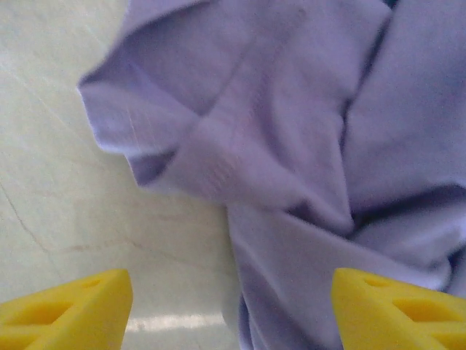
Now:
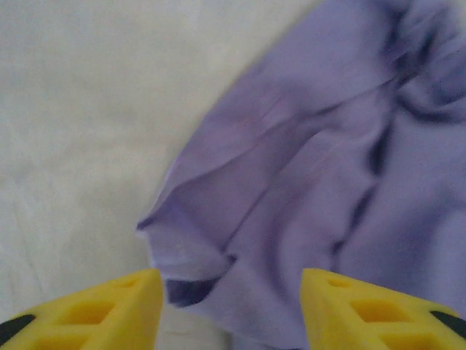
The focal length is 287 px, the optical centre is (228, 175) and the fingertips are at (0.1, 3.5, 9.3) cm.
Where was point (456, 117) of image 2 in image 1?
out of view
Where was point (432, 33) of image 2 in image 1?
out of view
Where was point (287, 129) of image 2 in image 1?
out of view
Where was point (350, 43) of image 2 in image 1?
out of view
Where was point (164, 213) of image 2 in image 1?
[114, 68]
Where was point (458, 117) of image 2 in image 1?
out of view
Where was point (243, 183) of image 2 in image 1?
[221, 36]
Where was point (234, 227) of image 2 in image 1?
[215, 91]
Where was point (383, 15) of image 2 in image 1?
out of view
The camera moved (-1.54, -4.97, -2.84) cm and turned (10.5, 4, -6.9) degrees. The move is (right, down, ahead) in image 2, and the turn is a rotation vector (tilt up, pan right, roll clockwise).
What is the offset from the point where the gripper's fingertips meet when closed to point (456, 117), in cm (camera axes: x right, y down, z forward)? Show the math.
Match in image 1: out of view, so can't triangulate
Depth ≈ 22.0 cm
Right of the camera ≈ 17.7 cm
Down from the camera ≈ -4.6 cm
From the fingertips = (right, down, depth) - fingertips = (17.7, -4.6, 22.0) - (0.1, 3.5, 9.3) = (17.6, -8.1, 12.7) cm
Is that point where the fingertips would close? no
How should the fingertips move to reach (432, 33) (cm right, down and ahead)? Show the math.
Match in image 1: out of view, so can't triangulate
Depth ≈ 22.5 cm
Right of the camera ≈ 16.2 cm
Down from the camera ≈ -11.3 cm
From the fingertips = (right, down, depth) - fingertips = (16.2, -11.3, 22.5) - (0.1, 3.5, 9.3) = (16.1, -14.8, 13.2) cm
Is that point where the fingertips would close? no
